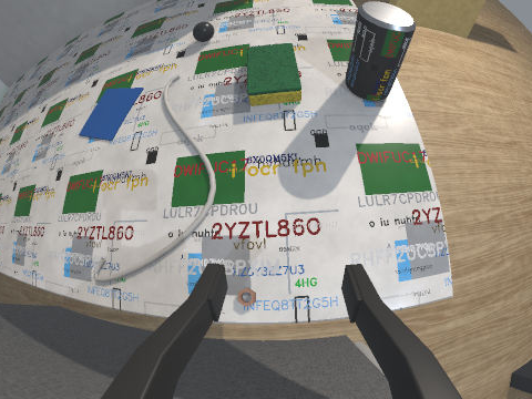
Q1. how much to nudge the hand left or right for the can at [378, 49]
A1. 9.9 centimeters right

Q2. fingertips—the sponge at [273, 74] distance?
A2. Around 25.5 centimeters

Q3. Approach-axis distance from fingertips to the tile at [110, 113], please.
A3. Around 24.6 centimeters

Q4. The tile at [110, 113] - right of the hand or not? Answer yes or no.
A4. No

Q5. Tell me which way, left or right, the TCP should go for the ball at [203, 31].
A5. Left

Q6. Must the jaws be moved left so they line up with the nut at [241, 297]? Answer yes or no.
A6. Yes

